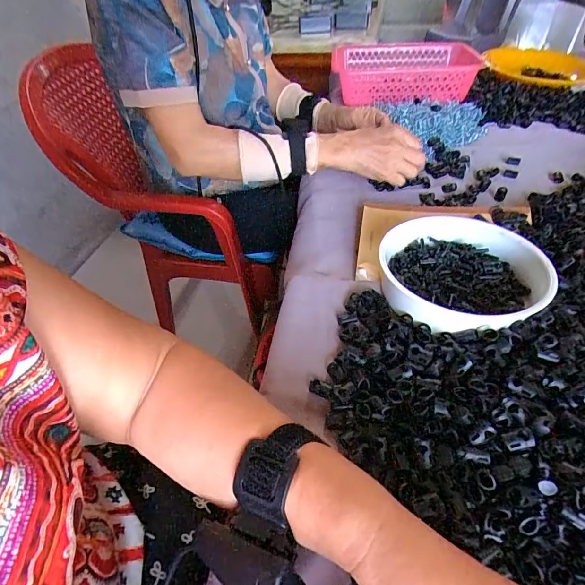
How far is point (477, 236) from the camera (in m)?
0.356
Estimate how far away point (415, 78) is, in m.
0.733
